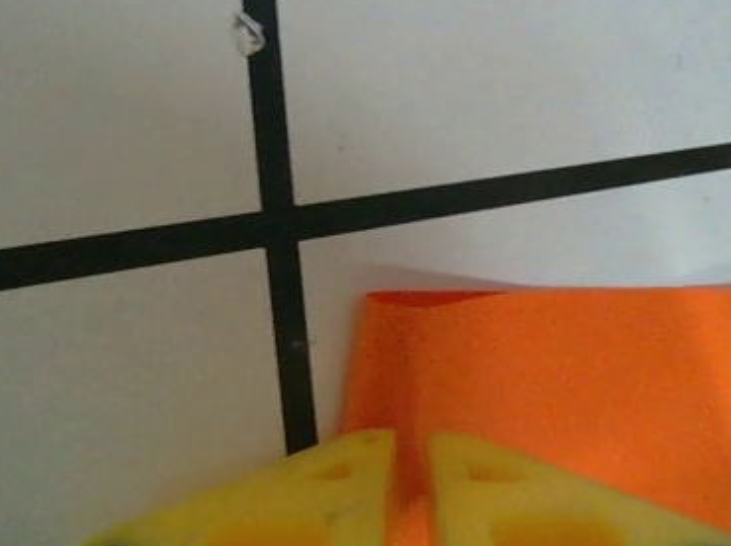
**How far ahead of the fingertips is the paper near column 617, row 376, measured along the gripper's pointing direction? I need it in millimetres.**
19 millimetres

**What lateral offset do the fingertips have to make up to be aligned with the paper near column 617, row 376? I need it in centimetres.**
3.0 centimetres right

